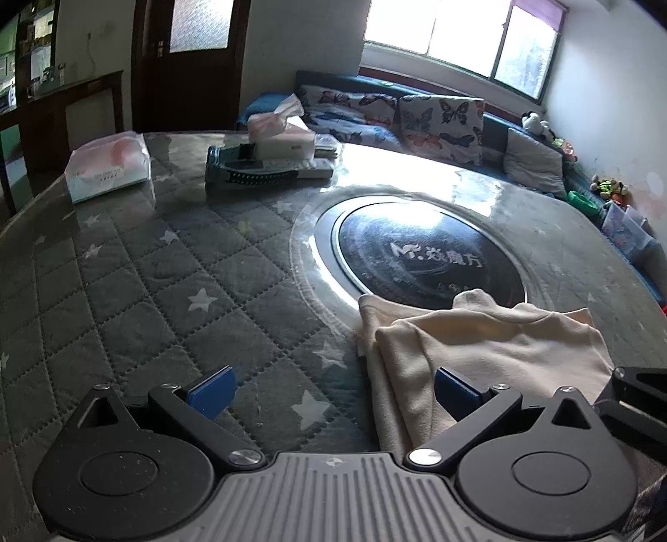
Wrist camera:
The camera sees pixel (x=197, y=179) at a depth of 371mm.
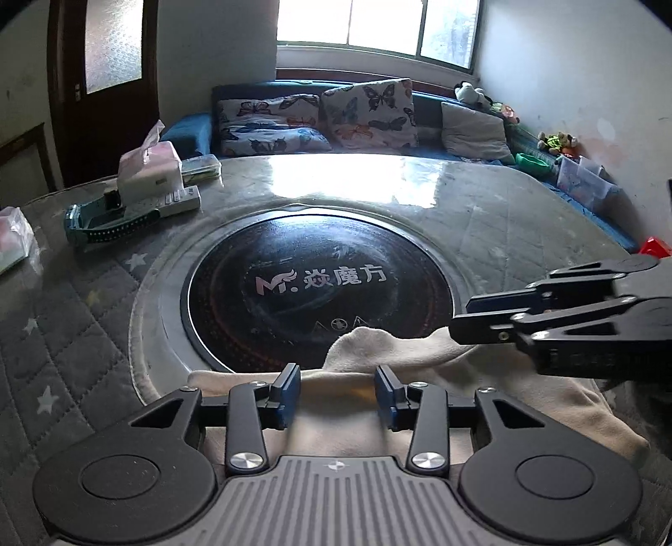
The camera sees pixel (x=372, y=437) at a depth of 144mm.
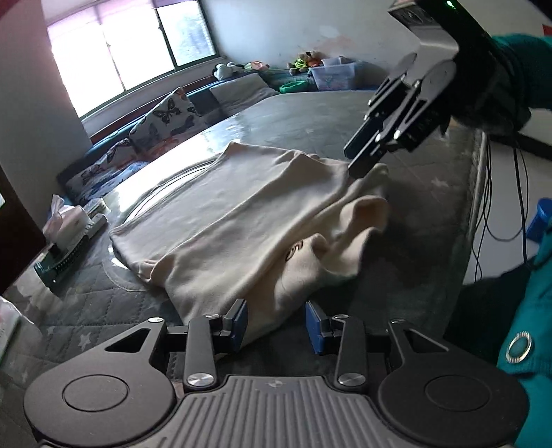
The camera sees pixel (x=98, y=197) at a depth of 1434mm.
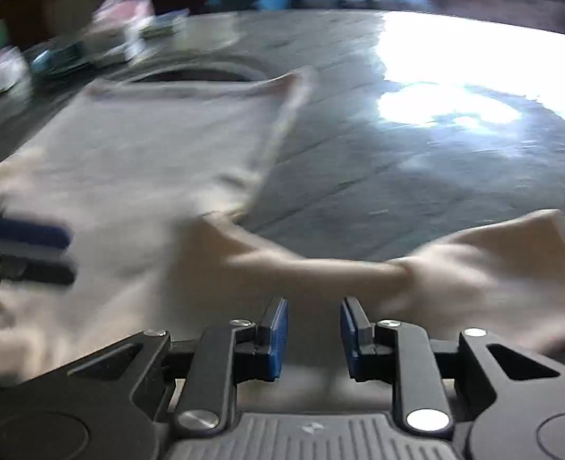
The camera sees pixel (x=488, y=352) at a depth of 77mm.
